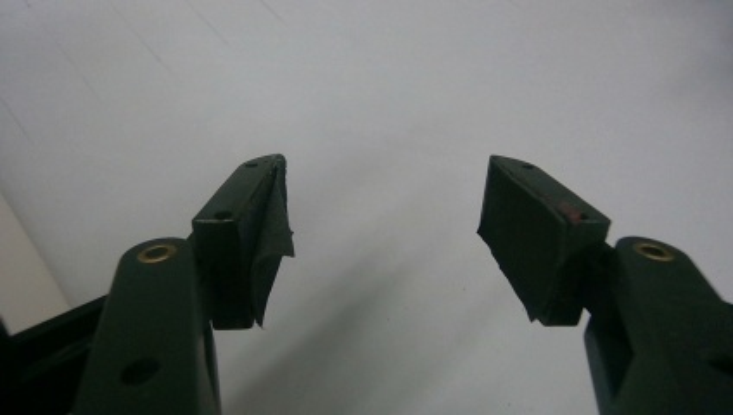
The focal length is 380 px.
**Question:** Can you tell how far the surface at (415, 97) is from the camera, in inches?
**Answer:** 7.1 inches

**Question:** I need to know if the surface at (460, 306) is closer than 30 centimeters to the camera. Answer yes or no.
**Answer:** yes

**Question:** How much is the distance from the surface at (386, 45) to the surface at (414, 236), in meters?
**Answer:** 0.104 meters

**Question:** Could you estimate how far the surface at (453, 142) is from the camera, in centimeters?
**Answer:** 17.2 centimeters

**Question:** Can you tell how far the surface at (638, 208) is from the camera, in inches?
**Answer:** 6.7 inches

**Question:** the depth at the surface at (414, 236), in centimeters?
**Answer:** 15.0 centimeters

